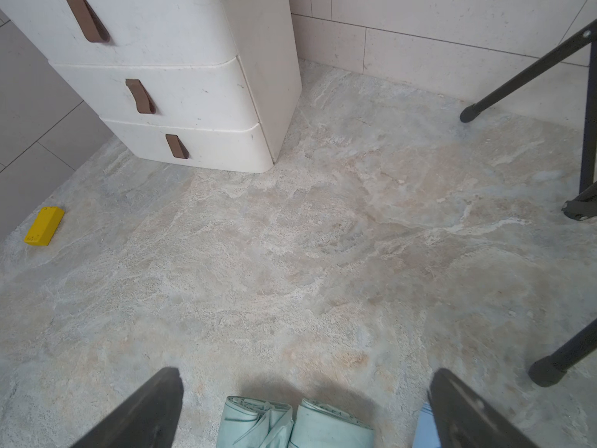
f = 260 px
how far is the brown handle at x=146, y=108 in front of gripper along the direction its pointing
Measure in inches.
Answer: 11.8 inches
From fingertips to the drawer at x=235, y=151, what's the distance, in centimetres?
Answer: 33.7 centimetres
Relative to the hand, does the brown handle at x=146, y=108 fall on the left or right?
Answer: Left
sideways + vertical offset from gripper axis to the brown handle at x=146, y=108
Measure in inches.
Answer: Left by 8.1 inches / up by 2.8 inches
